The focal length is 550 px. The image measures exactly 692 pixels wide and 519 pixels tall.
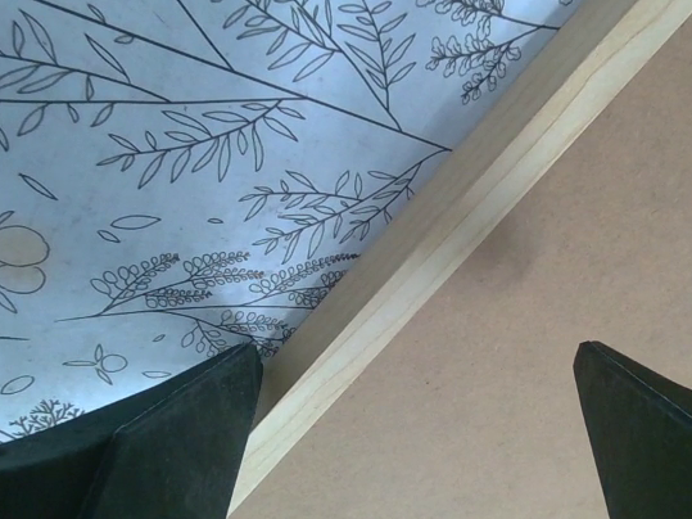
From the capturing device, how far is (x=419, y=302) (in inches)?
5.94

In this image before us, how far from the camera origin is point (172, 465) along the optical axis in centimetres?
10.3

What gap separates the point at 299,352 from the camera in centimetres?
15.1

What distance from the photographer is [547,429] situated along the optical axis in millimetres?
224

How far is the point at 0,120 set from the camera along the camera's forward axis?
10.8 centimetres

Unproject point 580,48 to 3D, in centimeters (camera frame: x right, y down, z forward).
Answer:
(5.5, -5.0, 12.5)

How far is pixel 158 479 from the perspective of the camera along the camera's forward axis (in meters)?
0.097

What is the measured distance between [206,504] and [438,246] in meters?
0.079

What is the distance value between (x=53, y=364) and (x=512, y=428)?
0.527 ft

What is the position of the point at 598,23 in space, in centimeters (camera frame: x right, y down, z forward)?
(5.9, -5.5, 12.3)

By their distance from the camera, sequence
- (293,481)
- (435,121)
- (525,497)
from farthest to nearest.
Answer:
1. (525,497)
2. (293,481)
3. (435,121)

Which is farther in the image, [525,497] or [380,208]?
[525,497]

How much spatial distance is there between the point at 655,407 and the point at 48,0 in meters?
0.125

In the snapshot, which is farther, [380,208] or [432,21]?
[380,208]

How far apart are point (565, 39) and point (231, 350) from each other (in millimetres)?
110

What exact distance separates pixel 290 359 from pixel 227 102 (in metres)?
0.069

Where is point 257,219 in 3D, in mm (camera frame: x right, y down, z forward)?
(-20, -9, 133)

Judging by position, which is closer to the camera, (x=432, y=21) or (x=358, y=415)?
(x=432, y=21)

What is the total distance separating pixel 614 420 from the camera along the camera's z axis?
0.111 meters

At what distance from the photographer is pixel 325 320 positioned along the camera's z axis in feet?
0.488

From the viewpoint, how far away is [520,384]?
0.199m

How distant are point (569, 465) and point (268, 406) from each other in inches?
6.74

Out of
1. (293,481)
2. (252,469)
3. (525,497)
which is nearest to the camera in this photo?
(252,469)
